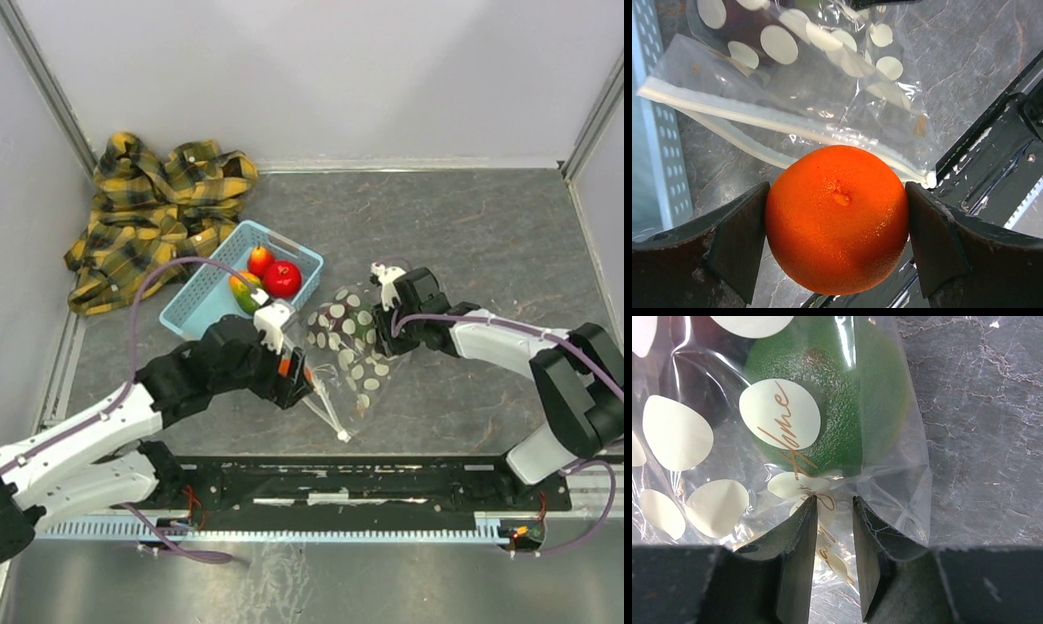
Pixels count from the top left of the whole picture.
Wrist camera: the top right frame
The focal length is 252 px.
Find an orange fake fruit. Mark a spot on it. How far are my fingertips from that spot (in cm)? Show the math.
Where the fingertips would meet: at (837, 186), depth ~ 14.9 cm
Orange fake fruit: at (837, 219), depth ~ 10.9 cm
Forward = object depth - fingertip depth = 10.9 - 14.9 = -4.0 cm
Right of the fingertips ~ 0.1 cm
Down from the fingertips ~ 0.9 cm
Distance = sqrt(forward**2 + right**2 + down**2) = sqrt((-4.0)**2 + 0.1**2 + 0.9**2) = 4.1 cm
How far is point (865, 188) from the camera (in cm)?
11.6
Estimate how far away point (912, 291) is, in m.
0.296
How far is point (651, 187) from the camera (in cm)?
22.0
